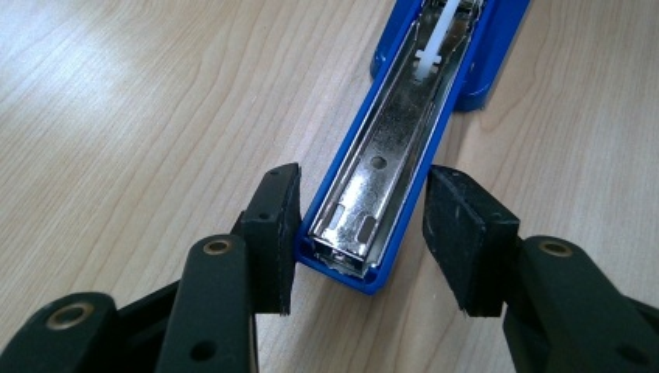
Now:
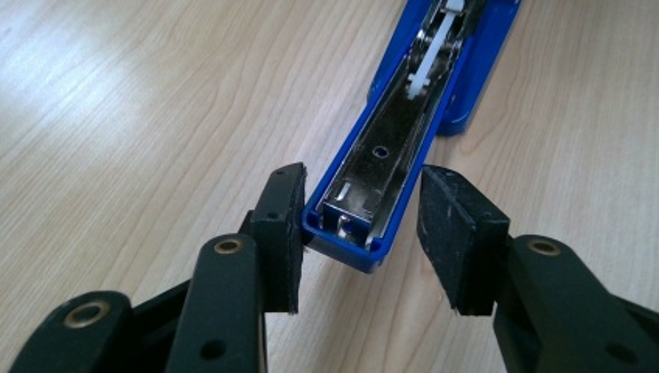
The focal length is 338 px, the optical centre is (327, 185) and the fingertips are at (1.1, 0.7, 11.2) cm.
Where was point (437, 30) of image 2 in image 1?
out of view
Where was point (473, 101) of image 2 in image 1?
[494, 71]
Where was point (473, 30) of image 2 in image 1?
out of view
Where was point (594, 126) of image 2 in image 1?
[640, 96]
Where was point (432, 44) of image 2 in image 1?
[448, 2]
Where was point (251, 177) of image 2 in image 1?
[238, 163]
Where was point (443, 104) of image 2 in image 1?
[460, 77]
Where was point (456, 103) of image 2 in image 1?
[475, 72]
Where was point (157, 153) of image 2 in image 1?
[133, 136]
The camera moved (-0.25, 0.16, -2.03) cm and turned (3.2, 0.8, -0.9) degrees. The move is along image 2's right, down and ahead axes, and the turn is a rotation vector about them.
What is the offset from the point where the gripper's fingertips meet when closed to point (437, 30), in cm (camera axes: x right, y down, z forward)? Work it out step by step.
In image 1: out of view, so can't triangulate
Estimated depth ≈ 13.4 cm
Right of the camera = (x − centre x) × depth / focal length = (437 − 327) × 13.4 / 338 = 4.4 cm
Down from the camera = (y − centre y) × depth / focal length = (30 − 185) × 13.4 / 338 = -6.1 cm
From the fingertips = (right, down, depth) − fingertips = (4.4, -6.1, 13.4) − (1.1, 0.7, 11.2) = (3.3, -6.8, 2.2) cm
Between the fingers? no
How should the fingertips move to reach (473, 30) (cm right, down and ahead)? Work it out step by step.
In image 1: out of view, so can't triangulate
Estimated depth ≈ 14.0 cm
Right of the camera = (x − centre x) × depth / focal length = (473 − 327) × 14.0 / 338 = 6.0 cm
Down from the camera = (y − centre y) × depth / focal length = (30 − 185) × 14.0 / 338 = -6.4 cm
From the fingertips = (right, down, depth) − fingertips = (6.0, -6.4, 14.0) − (1.1, 0.7, 11.2) = (4.9, -7.1, 2.8) cm
Between the fingers? no
